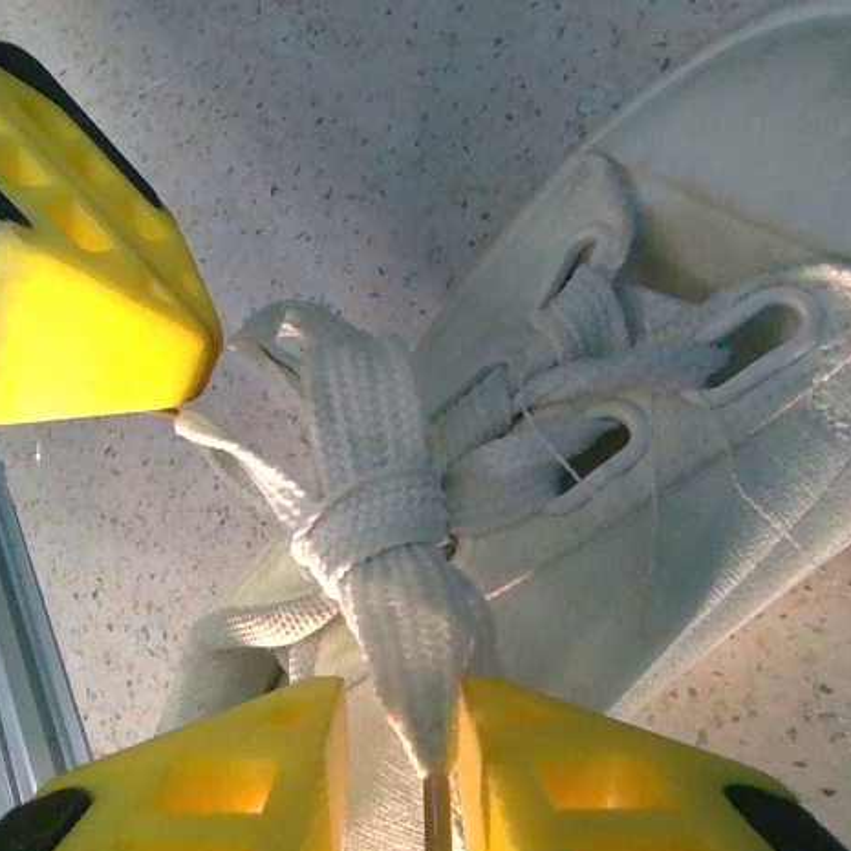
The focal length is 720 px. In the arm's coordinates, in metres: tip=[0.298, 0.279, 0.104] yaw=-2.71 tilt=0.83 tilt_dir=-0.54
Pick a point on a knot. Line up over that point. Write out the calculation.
Knot: at (394, 507)
Going straight down, the gripper lands at: (417, 708)
Error right in the image: about -0.005 m
Error up in the image: about 0.028 m
Image right, in the arm's axes = (cos(yaw), sin(yaw)) = (cos(-2.71), sin(-2.71)) = (-0.908, -0.418)
Image up, in the arm's axes = (-sin(yaw), cos(yaw)) = (0.418, -0.908)
Move = error right * image right + error up * image up = -0.005 * (-0.908, -0.418) + 0.028 * (0.418, -0.908) = (0.016, -0.023) m
Goal = tip + move = (0.298, 0.279) + (0.016, -0.023) = (0.314, 0.256) m
Distance to move = sqrt(0.016^2 + (-0.023)^2) = 0.028 m
Lined up already (within 0.02 m)? 0.028 >= 0.02, so no
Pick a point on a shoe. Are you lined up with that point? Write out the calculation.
Shoe: at (700, 366)
Going straight down, the gripper lands at: (417, 708)
Error right in the image: about 0.035 m
Error up in the image: about 0.050 m
Image right, in the arm's axes = (cos(yaw), sin(yaw)) = (cos(-2.71), sin(-2.71)) = (-0.908, -0.418)
Image up, in the arm's axes = (-sin(yaw), cos(yaw)) = (0.418, -0.908)
Move = error right * image right + error up * image up = 0.035 * (-0.908, -0.418) + 0.050 * (0.418, -0.908) = (-0.011, -0.060) m
Goal = tip + move = (0.298, 0.279) + (-0.011, -0.060) = (0.287, 0.219) m
Distance to move = sqrt((-0.011)^2 + (-0.060)^2) = 0.061 m
Lined up (within 0.02 m)? 0.061 >= 0.02, so no
